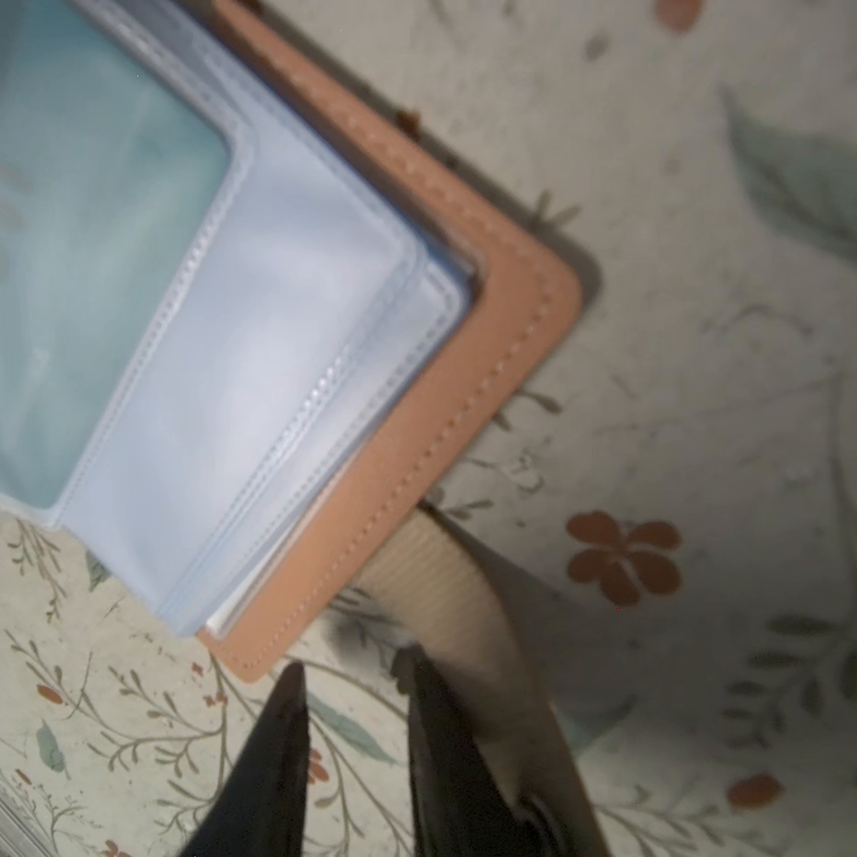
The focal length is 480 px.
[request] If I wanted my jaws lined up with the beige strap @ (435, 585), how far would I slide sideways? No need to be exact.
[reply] Best guess: 1 centimeter right.
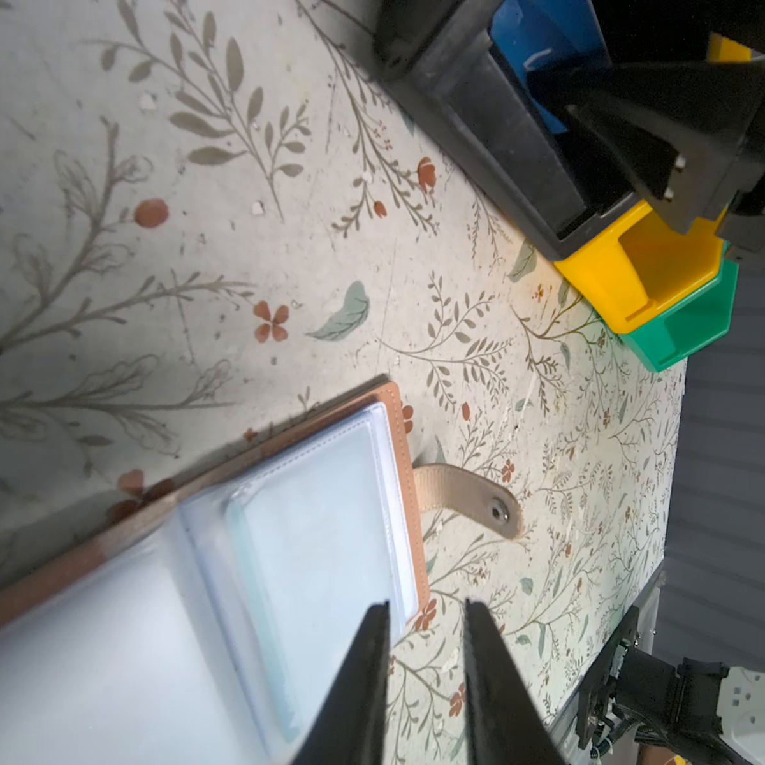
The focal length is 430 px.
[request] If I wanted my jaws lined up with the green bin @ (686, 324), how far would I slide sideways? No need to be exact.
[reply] Best guess: 23 centimeters right.
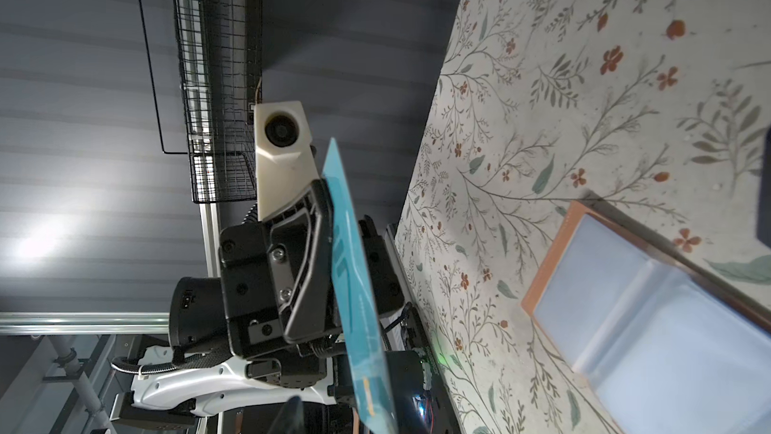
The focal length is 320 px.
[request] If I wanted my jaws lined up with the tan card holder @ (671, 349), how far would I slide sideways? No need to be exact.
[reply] Best guess: 18 centimeters right.
